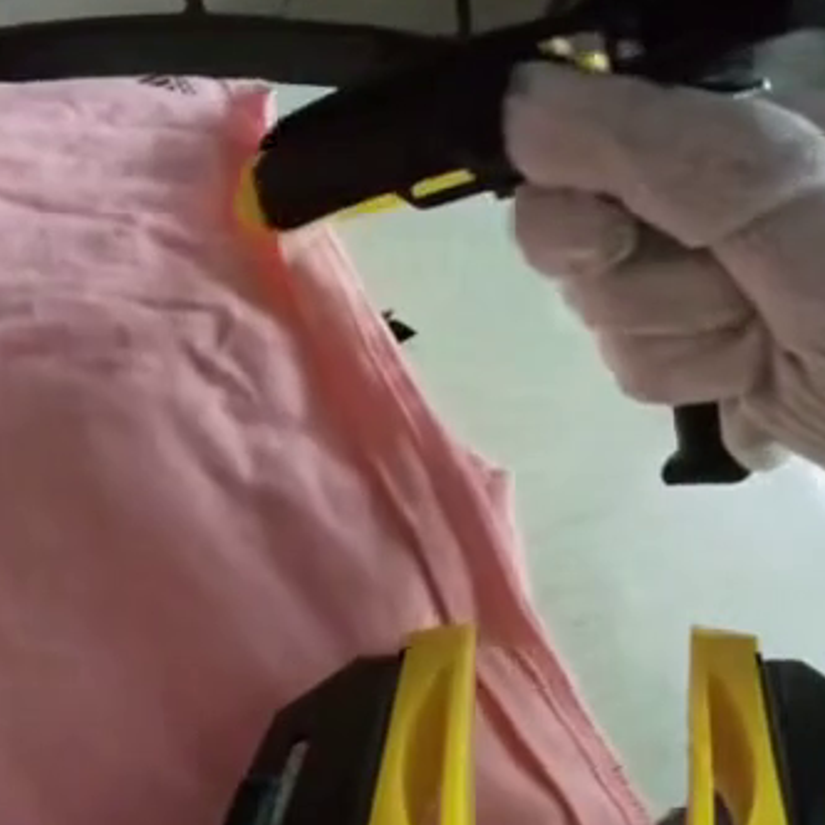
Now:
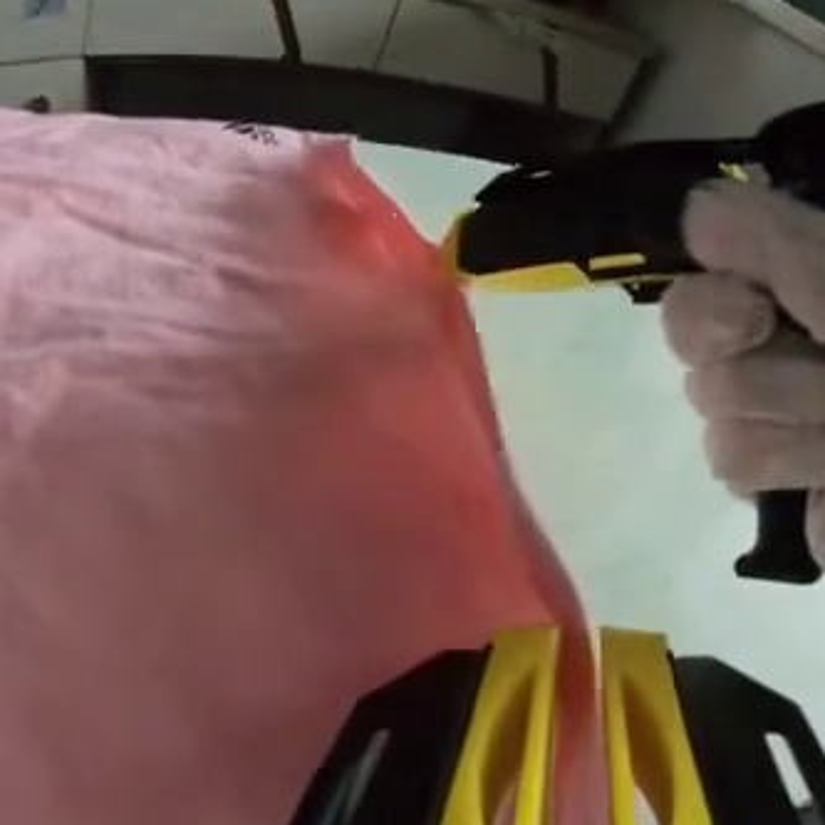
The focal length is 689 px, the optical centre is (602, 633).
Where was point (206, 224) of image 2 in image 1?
[130, 183]
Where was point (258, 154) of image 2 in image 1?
[177, 106]
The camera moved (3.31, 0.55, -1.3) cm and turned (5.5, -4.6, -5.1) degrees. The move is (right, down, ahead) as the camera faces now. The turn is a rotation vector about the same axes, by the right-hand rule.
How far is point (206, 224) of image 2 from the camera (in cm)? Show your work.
Match in image 1: (130, 183)
Lens distortion: too large to triangulate
Estimated depth ≈ 34.1 cm
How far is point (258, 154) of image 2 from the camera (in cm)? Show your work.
Match in image 1: (177, 106)
Lens distortion: too large to triangulate
Estimated depth ≈ 39.3 cm
